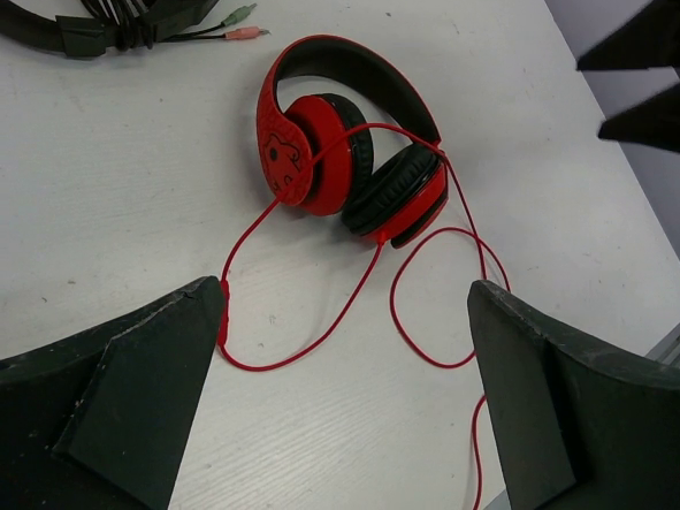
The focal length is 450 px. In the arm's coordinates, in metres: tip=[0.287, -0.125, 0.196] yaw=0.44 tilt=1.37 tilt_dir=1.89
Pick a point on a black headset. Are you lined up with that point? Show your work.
Black headset: pixel (127, 10)
Going straight down, the gripper lands at: (206, 369)
Gap right in the picture ≈ -0.100 m
Gap up in the picture ≈ 0.215 m
Picture right, in the arm's axes = (cos(yaw), sin(yaw)) = (cos(0.44), sin(0.44)) = (0.905, 0.426)
Picture up, in the arm's axes = (-sin(yaw), cos(yaw)) = (-0.426, 0.905)
Move = gap right × picture right + gap up × picture up = -0.100 × (0.905, 0.426) + 0.215 × (-0.426, 0.905) = (-0.182, 0.152) m
Goal = tip + move = (0.287, -0.125) + (-0.182, 0.152) = (0.105, 0.027) m
Distance to move = √((-0.182)² + 0.152²) = 0.237 m
Lined up (within 0.02 m)? 0.237 ≥ 0.02, so no
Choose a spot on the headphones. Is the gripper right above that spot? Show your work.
Headphones: pixel (345, 146)
Going straight down, the gripper lands at: (206, 369)
Gap right in the picture ≈ 0.047 m
Gap up in the picture ≈ 0.135 m
Picture right, in the arm's axes = (cos(yaw), sin(yaw)) = (cos(0.44), sin(0.44)) = (0.905, 0.426)
Picture up, in the arm's axes = (-sin(yaw), cos(yaw)) = (-0.426, 0.905)
Move = gap right × picture right + gap up × picture up = 0.047 × (0.905, 0.426) + 0.135 × (-0.426, 0.905) = (-0.015, 0.142) m
Goal = tip + move = (0.287, -0.125) + (-0.015, 0.142) = (0.272, 0.017) m
Distance to move = √((-0.015)² + 0.142²) = 0.143 m
Lined up (within 0.02 m)? 0.143 ≥ 0.02, so no
